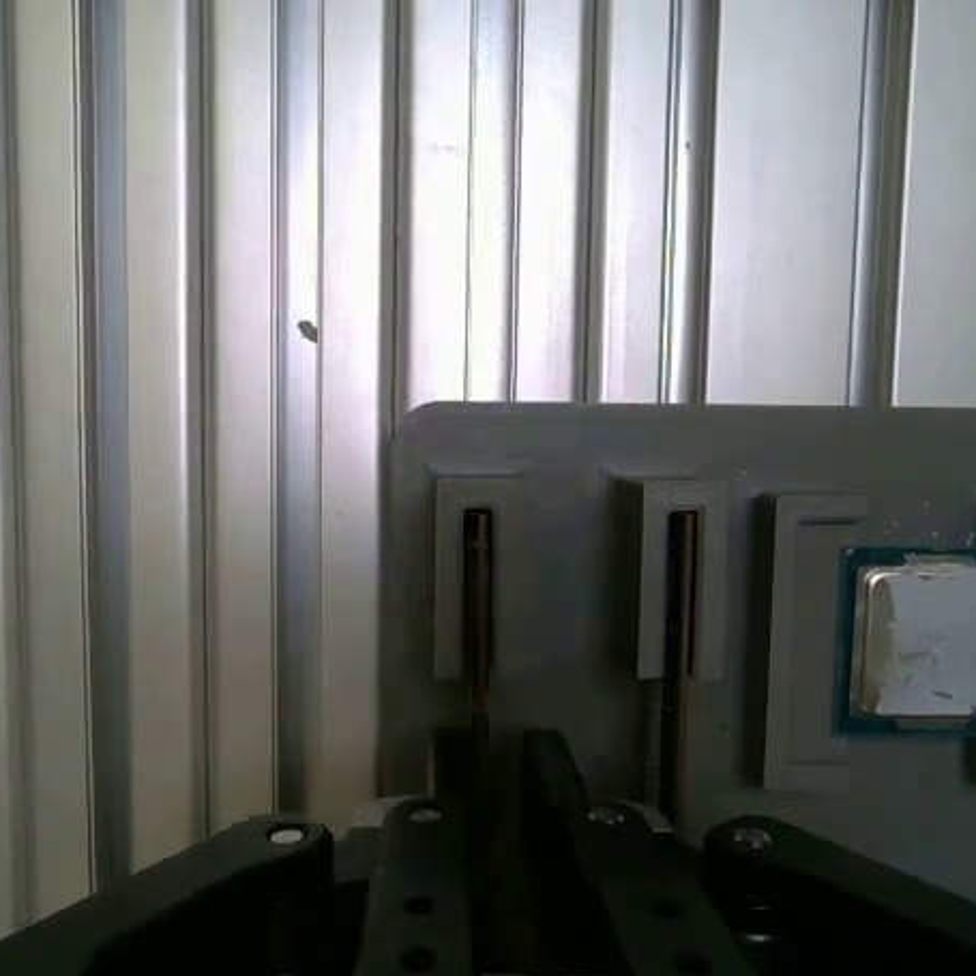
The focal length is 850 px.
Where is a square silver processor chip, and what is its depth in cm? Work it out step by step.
Location: (936, 627)
Opposite edges: (930, 721), (941, 559)
Span in pixels = sqrt((941 - 930)^2 + (721 - 559)^2) = 162 px
Real span: about 3.2 cm
Depth = focal length * real span / span in pixels = 850 * 3.2 / 162 = 16.8 cm
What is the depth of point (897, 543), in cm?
16.5
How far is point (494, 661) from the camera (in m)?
0.167
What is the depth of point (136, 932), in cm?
8.6
